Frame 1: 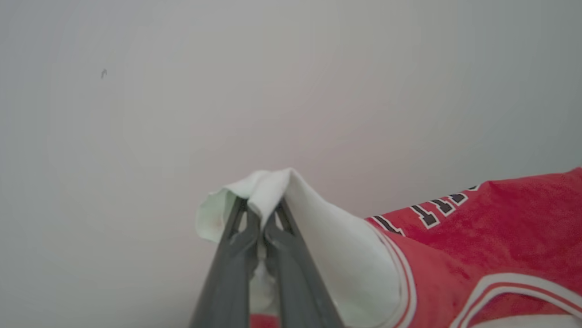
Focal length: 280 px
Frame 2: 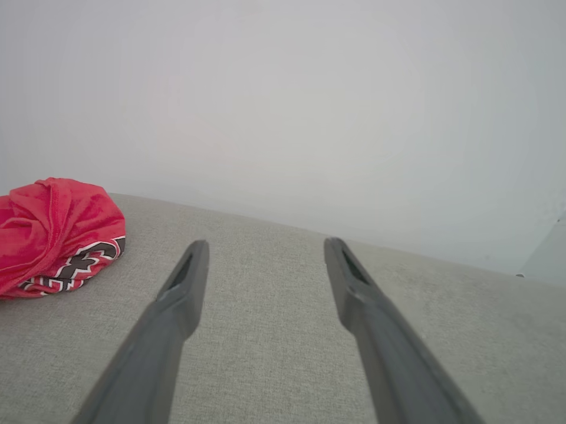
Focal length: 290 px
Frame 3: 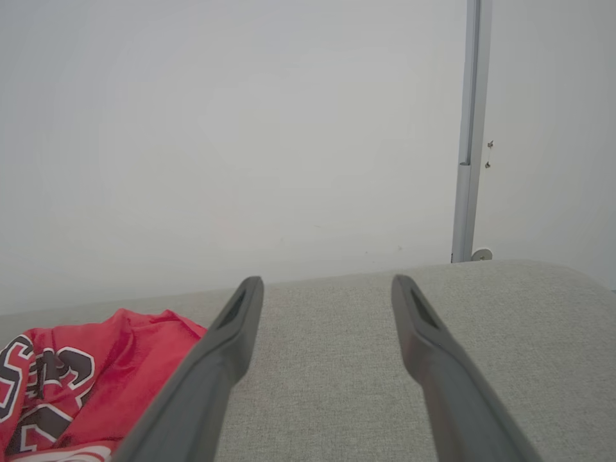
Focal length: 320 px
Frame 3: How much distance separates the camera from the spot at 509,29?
49.8 cm
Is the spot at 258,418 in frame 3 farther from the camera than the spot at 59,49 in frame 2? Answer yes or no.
No
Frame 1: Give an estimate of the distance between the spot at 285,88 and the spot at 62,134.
22.6 cm
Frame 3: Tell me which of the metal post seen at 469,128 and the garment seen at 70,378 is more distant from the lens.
The metal post
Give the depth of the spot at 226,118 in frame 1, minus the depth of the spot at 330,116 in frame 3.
-23.0 cm
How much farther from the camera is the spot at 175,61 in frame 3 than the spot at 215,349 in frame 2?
23.1 cm
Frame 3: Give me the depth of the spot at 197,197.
56.4 cm
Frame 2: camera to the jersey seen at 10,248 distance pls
22.9 cm
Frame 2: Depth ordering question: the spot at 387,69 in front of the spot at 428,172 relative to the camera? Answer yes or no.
Yes
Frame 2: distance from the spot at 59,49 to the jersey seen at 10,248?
42.6 cm
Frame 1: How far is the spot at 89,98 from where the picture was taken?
24.4 cm
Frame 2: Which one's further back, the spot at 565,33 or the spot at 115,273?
The spot at 565,33
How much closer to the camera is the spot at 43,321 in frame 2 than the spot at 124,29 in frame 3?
22.5 cm
